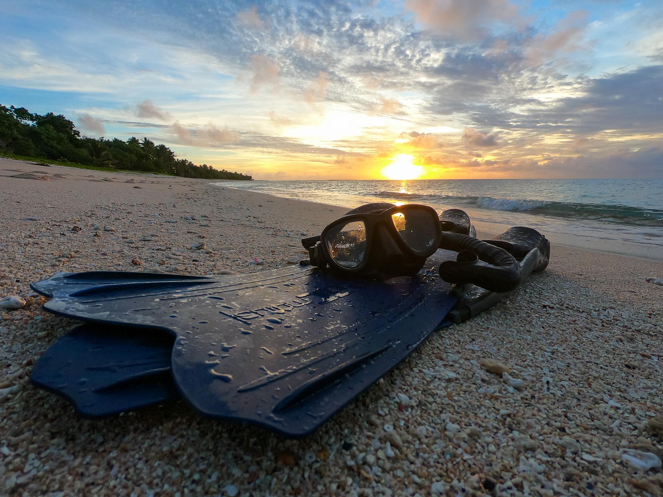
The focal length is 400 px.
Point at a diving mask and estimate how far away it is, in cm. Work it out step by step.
Location: (378, 241)
Endpoints: (309, 252), (441, 230)
Apparent size = √((441 − 309)² + (252 − 230)²) = 134 px
Actual size ≈ 16.7 cm
Distance from the camera = focal length × actual size ÷ apparent size = 400 × 16.7 ÷ 134 = 49.9 cm
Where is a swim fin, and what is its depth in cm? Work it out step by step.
Location: (260, 333)
Endpoints: (45, 307), (423, 340)
Apparent size = √((423 − 45)² + (340 − 307)²) = 379 px
Actual size ≈ 33.2 cm
Distance from the camera = focal length × actual size ÷ apparent size = 400 × 33.2 ÷ 379 = 35.0 cm
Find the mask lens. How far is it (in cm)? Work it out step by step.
Location: (347, 244)
Endpoints: (344, 267), (352, 221)
Apparent size = √((352 − 344)² + (267 − 221)²) = 47 px
Actual size ≈ 5.9 cm
Distance from the camera = focal length × actual size ÷ apparent size = 400 × 5.9 ÷ 47 = 50.2 cm
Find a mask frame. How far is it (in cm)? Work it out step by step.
Location: (371, 238)
Endpoints: (310, 254), (439, 223)
Apparent size = √((439 − 310)² + (254 − 223)²) = 133 px
Actual size ≈ 16.3 cm
Distance from the camera = focal length × actual size ÷ apparent size = 400 × 16.3 ÷ 133 = 49.0 cm
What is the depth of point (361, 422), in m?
0.29
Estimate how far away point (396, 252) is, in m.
0.49
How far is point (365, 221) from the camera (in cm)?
49.0
